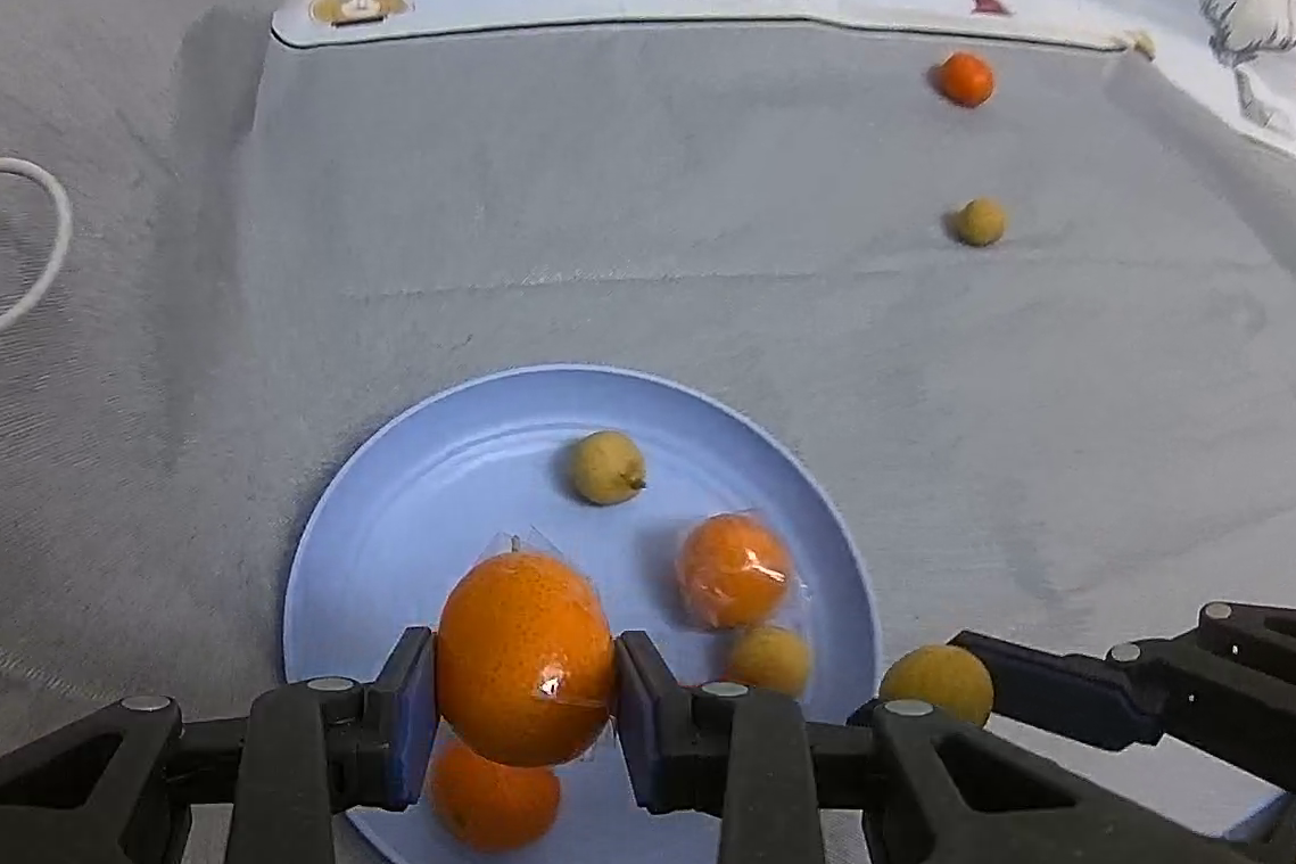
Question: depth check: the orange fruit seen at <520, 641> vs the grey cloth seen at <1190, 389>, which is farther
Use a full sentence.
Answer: Of the orange fruit seen at <520, 641> and the grey cloth seen at <1190, 389>, the one with the larger depth is the grey cloth.

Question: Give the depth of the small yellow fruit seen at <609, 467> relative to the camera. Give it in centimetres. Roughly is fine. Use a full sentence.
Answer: From where the picture was taken, the small yellow fruit seen at <609, 467> is about 30 cm away.

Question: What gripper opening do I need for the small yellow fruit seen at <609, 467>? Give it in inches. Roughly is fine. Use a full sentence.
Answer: In reality, the small yellow fruit seen at <609, 467> is 1 in wide.

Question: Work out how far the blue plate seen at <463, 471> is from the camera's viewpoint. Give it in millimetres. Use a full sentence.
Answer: The z-distance from the camera to the blue plate seen at <463, 471> is 306 mm.

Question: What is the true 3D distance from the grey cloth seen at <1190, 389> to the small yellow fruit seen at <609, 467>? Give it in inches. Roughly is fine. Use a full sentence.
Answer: Between the grey cloth seen at <1190, 389> and the small yellow fruit seen at <609, 467>, the distance is 15 in.

